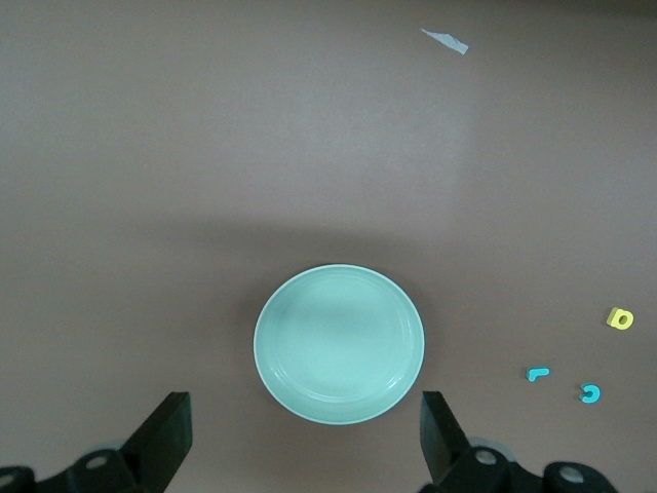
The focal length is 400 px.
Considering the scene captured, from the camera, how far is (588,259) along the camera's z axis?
18.57 inches

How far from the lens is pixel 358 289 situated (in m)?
0.469

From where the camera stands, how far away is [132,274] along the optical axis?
0.468 meters

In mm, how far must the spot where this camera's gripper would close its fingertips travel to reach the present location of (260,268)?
316

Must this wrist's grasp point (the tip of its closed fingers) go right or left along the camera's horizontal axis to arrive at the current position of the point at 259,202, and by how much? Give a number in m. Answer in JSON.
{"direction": "left", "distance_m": 0.072}

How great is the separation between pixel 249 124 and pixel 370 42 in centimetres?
15.7

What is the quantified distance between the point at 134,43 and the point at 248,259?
26.2cm

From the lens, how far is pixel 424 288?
47.6 cm

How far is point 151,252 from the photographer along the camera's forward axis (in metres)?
0.463

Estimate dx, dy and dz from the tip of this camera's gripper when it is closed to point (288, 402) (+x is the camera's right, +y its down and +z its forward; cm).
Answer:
(-4.1, 11.9, 31.1)

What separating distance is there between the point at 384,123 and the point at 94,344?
43.4cm

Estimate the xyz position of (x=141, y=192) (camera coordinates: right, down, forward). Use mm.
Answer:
(-217, -66, 450)

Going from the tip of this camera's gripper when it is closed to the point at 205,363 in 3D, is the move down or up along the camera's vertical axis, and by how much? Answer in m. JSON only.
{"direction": "down", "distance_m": 0.076}

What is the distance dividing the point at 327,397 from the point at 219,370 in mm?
139

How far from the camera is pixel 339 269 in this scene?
1.496ft

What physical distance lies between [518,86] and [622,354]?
1.161 ft

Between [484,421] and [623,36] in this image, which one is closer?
[623,36]

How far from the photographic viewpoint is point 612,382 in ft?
1.643

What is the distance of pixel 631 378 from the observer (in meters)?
0.500

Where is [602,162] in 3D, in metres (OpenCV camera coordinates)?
(0.310, -0.101, 0.451)

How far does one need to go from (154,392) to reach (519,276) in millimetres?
471

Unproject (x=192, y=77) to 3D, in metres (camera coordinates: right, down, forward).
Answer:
(-0.151, -0.188, 0.429)

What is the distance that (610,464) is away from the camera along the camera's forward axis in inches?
20.57

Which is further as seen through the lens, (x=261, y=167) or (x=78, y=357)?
(x=78, y=357)
